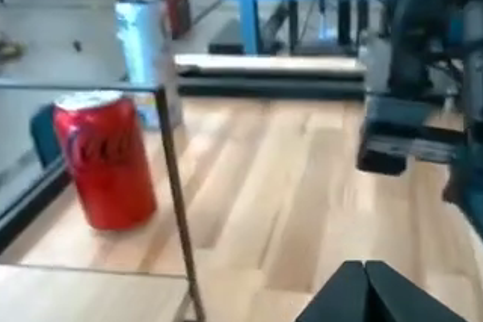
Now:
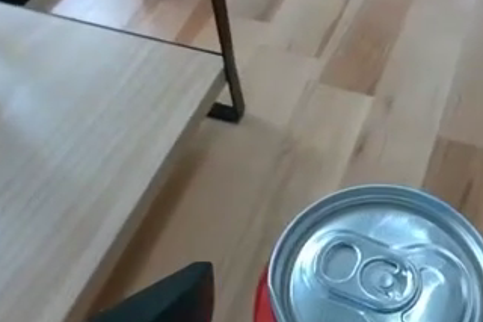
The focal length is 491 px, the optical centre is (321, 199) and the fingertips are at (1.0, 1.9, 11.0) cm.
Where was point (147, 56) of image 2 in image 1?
[122, 287]
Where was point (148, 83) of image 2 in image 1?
[126, 310]
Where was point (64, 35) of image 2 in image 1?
[44, 281]
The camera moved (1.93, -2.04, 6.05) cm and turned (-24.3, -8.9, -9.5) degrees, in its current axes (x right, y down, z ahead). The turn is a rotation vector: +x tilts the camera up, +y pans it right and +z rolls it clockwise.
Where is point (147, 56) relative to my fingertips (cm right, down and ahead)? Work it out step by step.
In image 1: (122, 287)
Lens distortion: small
Without the rotation = (122, 287) rotated by (24.3, 8.9, 9.5) degrees = (209, 49)
Shift in x = 209 - 147 = 62 px
Pixels from centre = 209 - 321 = -112 px
Depth = (focal length * move right - pixels from centre * move ahead) / shift = (491 * 1.93 - (-112) * 6.05) / 62 = (947.63 - (-677.6)) / 62 = 1625.23 / 62 = 26.2 cm
Right of the camera = (x - centre x) * depth / focal length = (147 - 321) * 26.2 / 491 = -9.3 cm
Down from the camera = (y - centre y) * depth / focal length = (56 - 199) * 26.2 / 491 = -7.6 cm
Offset = (right, down, depth) - fingertips = (-9.3, -7.6, 26.2) - (1.0, 1.9, 11.0) = (-10.3, -9.5, 15.2) cm
Is that point where the fingertips would close? no
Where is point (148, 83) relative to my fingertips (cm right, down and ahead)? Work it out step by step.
In image 1: (126, 310)
Lens distortion: small
Without the rotation = (126, 310) rotated by (24.3, 8.9, 9.5) degrees = (212, 72)
Shift in x = 212 - 148 = 64 px
Pixels from centre = 212 - 321 = -109 px
Depth = (focal length * move right - pixels from centre * move ahead) / shift = (491 * 1.93 - (-109) * 6.05) / 64 = (947.63 - (-659.45)) / 64 = 1607.08 / 64 = 25.1 cm
Right of the camera = (x - centre x) * depth / focal length = (148 - 321) * 25.1 / 491 = -8.8 cm
Down from the camera = (y - centre y) * depth / focal length = (83 - 199) * 25.1 / 491 = -5.9 cm
Offset = (right, down, depth) - fingertips = (-8.8, -5.9, 25.1) - (1.0, 1.9, 11.0) = (-9.8, -7.8, 14.1) cm
Is that point where the fingertips would close? no
